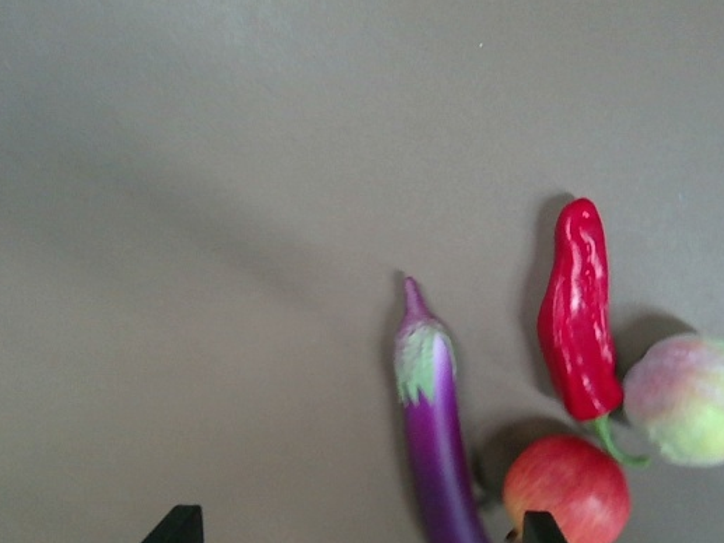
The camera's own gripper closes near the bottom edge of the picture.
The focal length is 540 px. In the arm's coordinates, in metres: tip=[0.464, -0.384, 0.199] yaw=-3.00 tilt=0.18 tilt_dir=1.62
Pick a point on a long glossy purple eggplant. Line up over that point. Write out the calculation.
Long glossy purple eggplant: at (423, 357)
Where the gripper would land: (387, 347)
Gap right in the picture ≈ 0.023 m
Gap up in the picture ≈ 0.004 m
Picture right, in the arm's axes = (cos(yaw), sin(yaw)) = (cos(-3.00), sin(-3.00)) = (-0.990, -0.141)
Picture up, in the arm's axes = (-sin(yaw), cos(yaw)) = (0.141, -0.990)
Move = gap right × picture right + gap up × picture up = 0.023 × (-0.990, -0.141) + 0.004 × (0.141, -0.990) = (-0.022, -0.007) m
Goal = tip + move = (0.464, -0.384) + (-0.022, -0.007) = (0.442, -0.391) m
Distance to move = √((-0.022)² + (-0.007)²) = 0.023 m
Lined up already (within 0.02 m)? 0.023 ≥ 0.02, so no
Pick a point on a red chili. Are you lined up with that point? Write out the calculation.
Red chili: at (572, 322)
Where the gripper would land: (387, 347)
Gap right in the picture ≈ 0.112 m
Gap up in the picture ≈ 0.024 m
Picture right, in the arm's axes = (cos(yaw), sin(yaw)) = (cos(-3.00), sin(-3.00)) = (-0.990, -0.141)
Picture up, in the arm's axes = (-sin(yaw), cos(yaw)) = (0.141, -0.990)
Move = gap right × picture right + gap up × picture up = 0.112 × (-0.990, -0.141) + 0.024 × (0.141, -0.990) = (-0.107, -0.040) m
Goal = tip + move = (0.464, -0.384) + (-0.107, -0.040) = (0.357, -0.424) m
Distance to move = √((-0.107)² + (-0.040)²) = 0.114 m
Lined up (within 0.02 m)? 0.114 ≥ 0.02, so no
